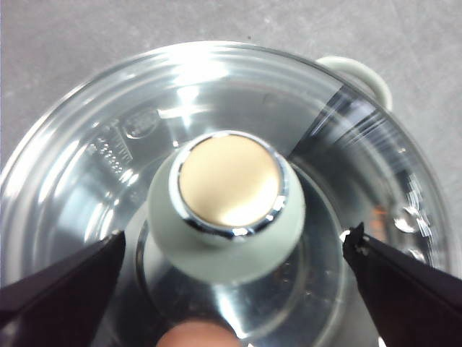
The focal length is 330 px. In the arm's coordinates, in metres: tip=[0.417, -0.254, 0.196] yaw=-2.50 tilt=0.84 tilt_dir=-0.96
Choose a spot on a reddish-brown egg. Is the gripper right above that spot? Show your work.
Reddish-brown egg: at (195, 336)
Where the gripper would land: (236, 240)
Offset right in the picture: about -0.022 m
Offset up in the picture: about -0.032 m
Picture right, in the arm's axes = (cos(yaw), sin(yaw)) = (cos(-2.50), sin(-2.50)) = (-0.801, -0.598)
Picture up, in the arm's axes = (-sin(yaw), cos(yaw)) = (0.598, -0.801)
Move = offset right * picture right + offset up * picture up = -0.022 * (-0.801, -0.598) + (-0.032) * (0.598, -0.801) = (-0.002, 0.039) m
Goal = tip + move = (0.417, -0.254) + (-0.002, 0.039) = (0.415, -0.215) m
Length of the move = sqrt((-0.002)^2 + 0.039^2) = 0.039 m
Lined up (within 0.02 m)? 0.039 >= 0.02, so no
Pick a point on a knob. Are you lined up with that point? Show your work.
Knob: at (229, 181)
Where the gripper would land: (236, 240)
Offset right in the picture: about -0.003 m
Offset up in the picture: about 0.021 m
Picture right, in the arm's axes = (cos(yaw), sin(yaw)) = (cos(-2.50), sin(-2.50)) = (-0.801, -0.598)
Picture up, in the arm's axes = (-sin(yaw), cos(yaw)) = (0.598, -0.801)
Move = offset right * picture right + offset up * picture up = -0.003 * (-0.801, -0.598) + 0.021 * (0.598, -0.801) = (0.015, -0.015) m
Goal = tip + move = (0.417, -0.254) + (0.015, -0.015) = (0.432, -0.269) m
Length of the move = sqrt(0.015^2 + (-0.015)^2) = 0.021 m
Lined up (within 0.02 m)? 0.021 >= 0.02, so no
